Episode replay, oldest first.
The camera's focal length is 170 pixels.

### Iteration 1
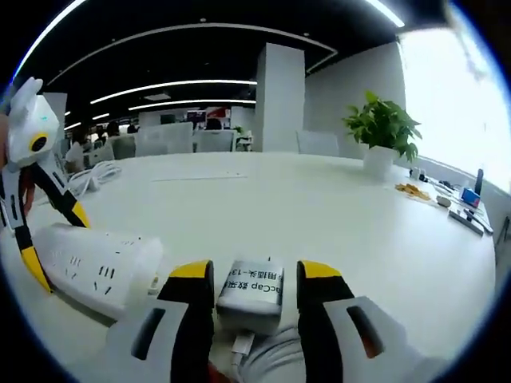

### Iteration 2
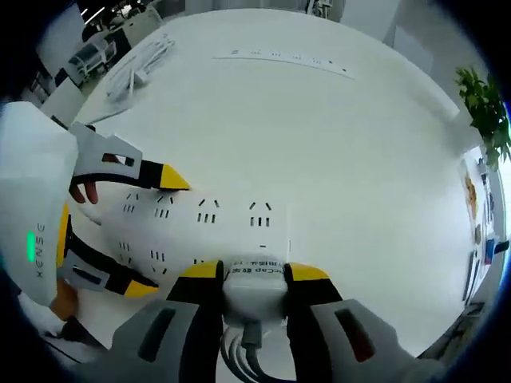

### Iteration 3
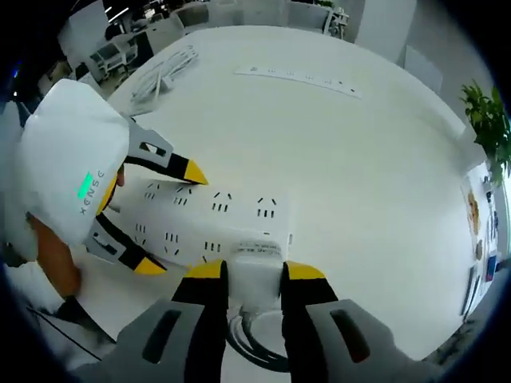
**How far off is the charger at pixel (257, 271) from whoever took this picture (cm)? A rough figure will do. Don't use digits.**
nine centimetres

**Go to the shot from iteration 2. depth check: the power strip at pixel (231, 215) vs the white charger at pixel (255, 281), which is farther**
the power strip

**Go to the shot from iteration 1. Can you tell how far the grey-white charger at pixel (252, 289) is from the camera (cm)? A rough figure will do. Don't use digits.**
eight centimetres

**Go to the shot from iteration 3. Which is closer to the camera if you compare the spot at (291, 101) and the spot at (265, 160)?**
the spot at (265, 160)

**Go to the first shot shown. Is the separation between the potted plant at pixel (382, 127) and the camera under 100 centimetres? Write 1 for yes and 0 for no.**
1

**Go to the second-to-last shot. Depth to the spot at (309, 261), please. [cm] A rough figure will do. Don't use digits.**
fifteen centimetres

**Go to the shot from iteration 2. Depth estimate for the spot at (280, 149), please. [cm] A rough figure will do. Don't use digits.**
nineteen centimetres

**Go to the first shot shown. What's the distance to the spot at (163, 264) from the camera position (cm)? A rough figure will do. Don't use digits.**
thirteen centimetres

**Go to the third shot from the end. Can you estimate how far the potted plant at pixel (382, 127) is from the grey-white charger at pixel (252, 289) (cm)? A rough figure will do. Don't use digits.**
sixty-seven centimetres

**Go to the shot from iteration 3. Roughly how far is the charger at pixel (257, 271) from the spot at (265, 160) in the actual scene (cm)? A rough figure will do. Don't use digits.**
fifteen centimetres

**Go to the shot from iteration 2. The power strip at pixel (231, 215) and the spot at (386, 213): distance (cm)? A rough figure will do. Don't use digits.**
nineteen centimetres

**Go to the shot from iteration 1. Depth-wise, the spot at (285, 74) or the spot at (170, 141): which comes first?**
the spot at (170, 141)

